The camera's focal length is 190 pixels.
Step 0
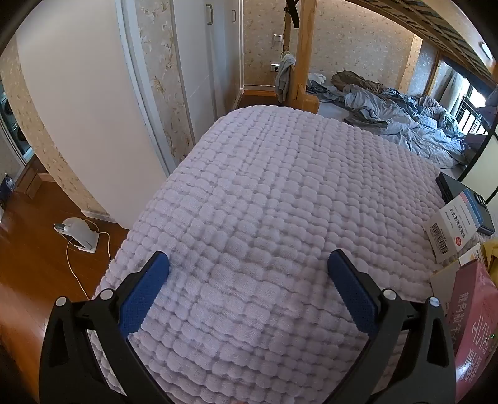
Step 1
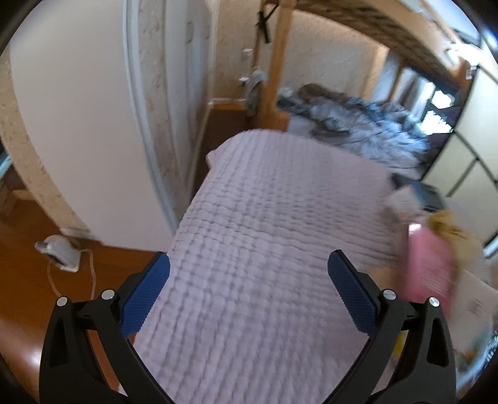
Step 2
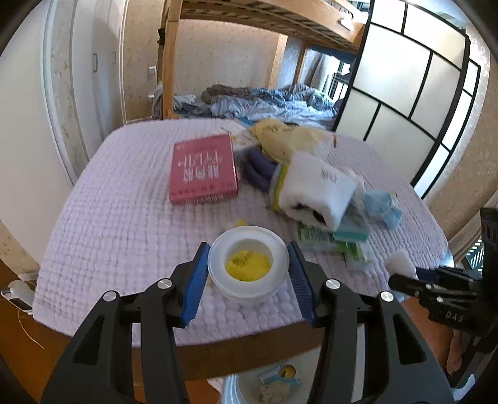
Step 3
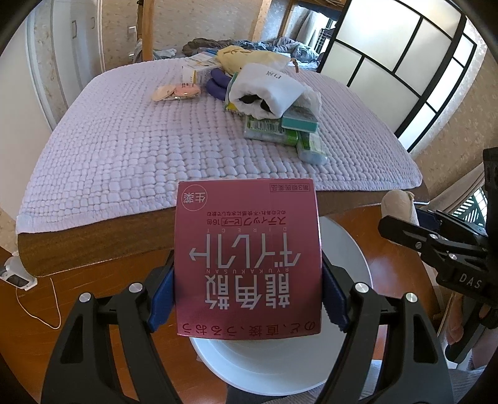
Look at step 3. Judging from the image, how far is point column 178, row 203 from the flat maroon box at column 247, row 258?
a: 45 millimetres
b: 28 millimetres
a
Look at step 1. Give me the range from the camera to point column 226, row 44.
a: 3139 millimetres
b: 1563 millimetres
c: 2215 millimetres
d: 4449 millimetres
b
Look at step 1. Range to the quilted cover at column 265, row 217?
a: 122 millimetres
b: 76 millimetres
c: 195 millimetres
c
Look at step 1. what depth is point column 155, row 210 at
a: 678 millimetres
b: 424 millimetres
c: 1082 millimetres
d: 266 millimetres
a
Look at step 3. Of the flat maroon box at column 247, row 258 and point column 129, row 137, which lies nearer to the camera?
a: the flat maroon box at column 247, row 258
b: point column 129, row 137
a
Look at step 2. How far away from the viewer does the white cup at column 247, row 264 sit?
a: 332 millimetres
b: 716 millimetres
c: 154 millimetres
c
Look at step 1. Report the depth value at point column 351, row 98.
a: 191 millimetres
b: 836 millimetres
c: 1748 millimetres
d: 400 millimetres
c
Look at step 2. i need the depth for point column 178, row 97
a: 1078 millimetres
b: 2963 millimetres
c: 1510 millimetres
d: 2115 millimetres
c
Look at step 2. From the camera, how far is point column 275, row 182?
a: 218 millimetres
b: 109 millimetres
a
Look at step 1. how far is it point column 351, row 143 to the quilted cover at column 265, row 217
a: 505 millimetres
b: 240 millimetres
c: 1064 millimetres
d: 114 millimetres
c
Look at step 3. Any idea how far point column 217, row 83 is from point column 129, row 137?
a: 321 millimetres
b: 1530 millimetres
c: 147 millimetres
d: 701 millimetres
c
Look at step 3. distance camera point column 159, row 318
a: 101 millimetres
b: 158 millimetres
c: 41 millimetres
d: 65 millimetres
d
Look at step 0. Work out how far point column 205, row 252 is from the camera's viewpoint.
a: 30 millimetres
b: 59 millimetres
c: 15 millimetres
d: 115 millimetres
d
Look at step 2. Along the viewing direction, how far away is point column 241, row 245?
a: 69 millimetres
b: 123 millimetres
b
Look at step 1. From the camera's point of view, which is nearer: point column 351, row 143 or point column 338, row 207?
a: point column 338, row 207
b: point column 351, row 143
a
